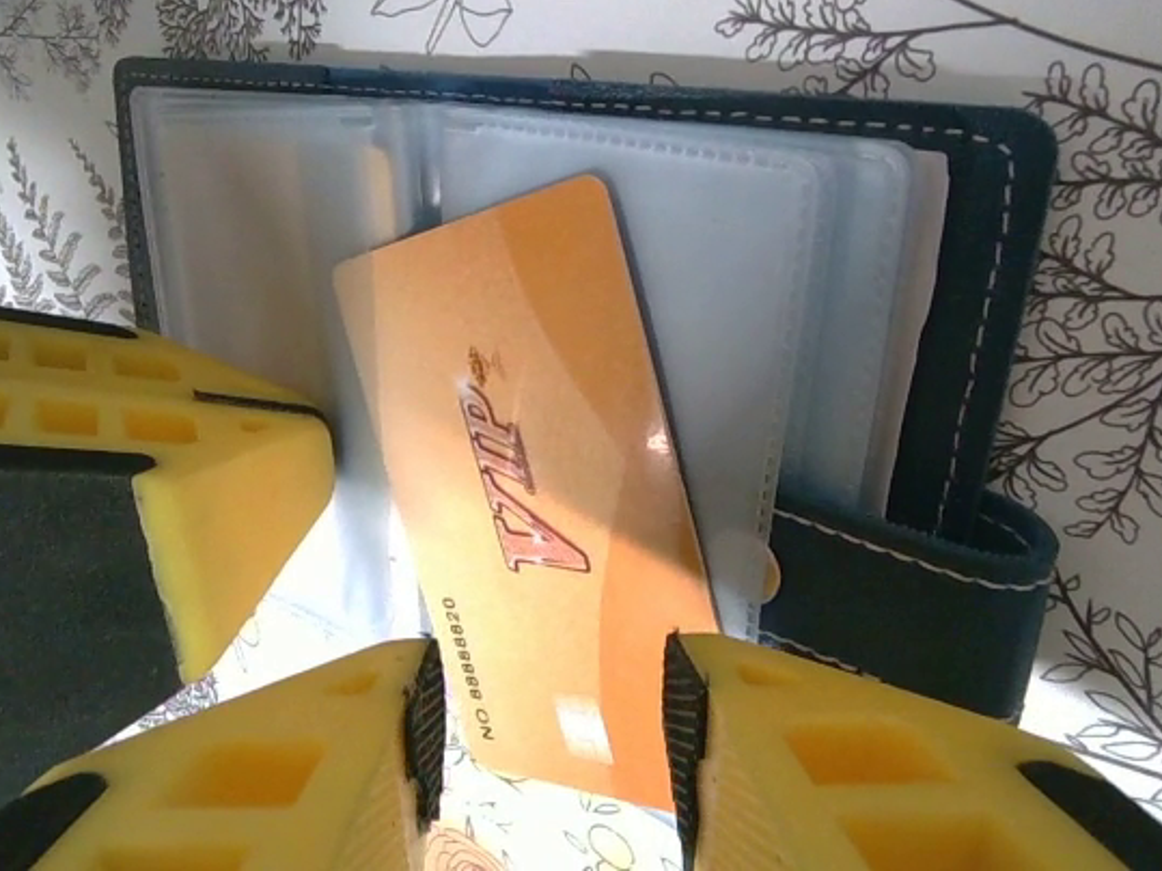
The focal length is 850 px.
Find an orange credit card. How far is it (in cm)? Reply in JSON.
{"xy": [492, 322], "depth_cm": 11.3}
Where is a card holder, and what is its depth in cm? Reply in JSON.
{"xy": [919, 596], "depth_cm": 8.7}
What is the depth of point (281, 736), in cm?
7.0
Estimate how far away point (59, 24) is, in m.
0.179
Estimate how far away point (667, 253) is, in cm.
9.8
